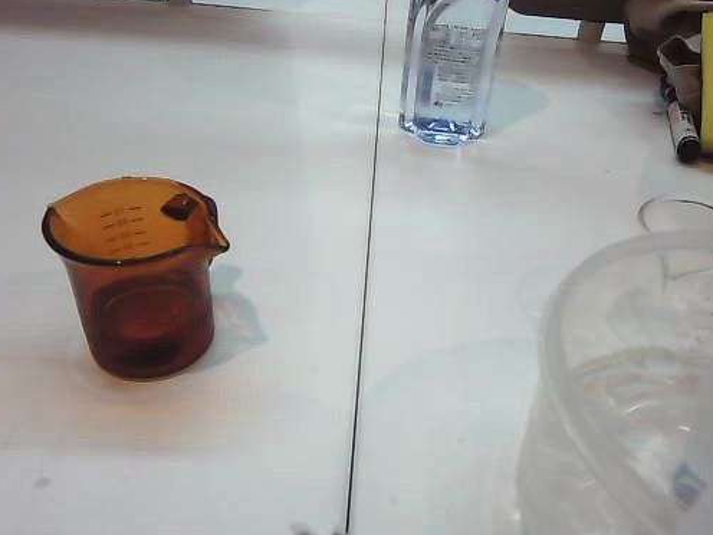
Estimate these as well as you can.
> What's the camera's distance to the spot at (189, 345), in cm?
Approx. 26.6 cm
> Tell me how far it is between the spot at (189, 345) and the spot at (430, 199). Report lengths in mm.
Approx. 183 mm
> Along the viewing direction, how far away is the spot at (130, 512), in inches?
Approx. 8.6 in
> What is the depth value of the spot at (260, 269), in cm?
Approx. 32.6 cm
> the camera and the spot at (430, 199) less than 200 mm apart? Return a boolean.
False
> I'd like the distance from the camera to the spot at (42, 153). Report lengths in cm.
Approx. 40.6 cm
